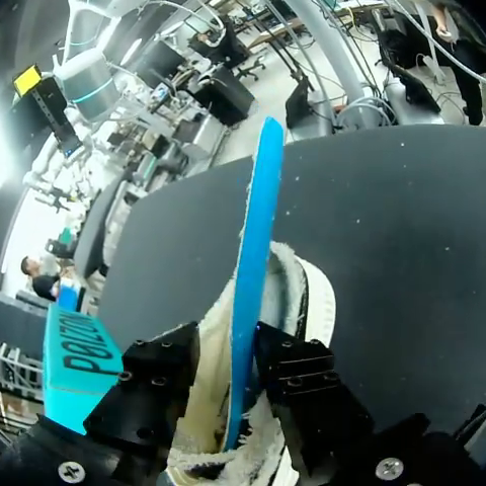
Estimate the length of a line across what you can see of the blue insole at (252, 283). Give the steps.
Real span: about 1.4 cm
Opposite edges: (235, 281), (264, 285)
Span in pixels = sqrt((264 - 235)^2 + (285 - 281)^2) = 29 px
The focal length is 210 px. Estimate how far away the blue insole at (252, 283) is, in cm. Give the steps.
Distance from the camera = focal length * real span / span in pixels = 210 * 1.4 / 29 = 10.1 cm
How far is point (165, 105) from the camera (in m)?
1.845
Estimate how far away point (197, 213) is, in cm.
33.0
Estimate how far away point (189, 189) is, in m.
0.382
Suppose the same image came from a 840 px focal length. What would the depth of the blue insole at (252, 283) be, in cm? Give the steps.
Distance from the camera = focal length * real span / span in pixels = 840 * 1.4 / 29 = 40.6 cm
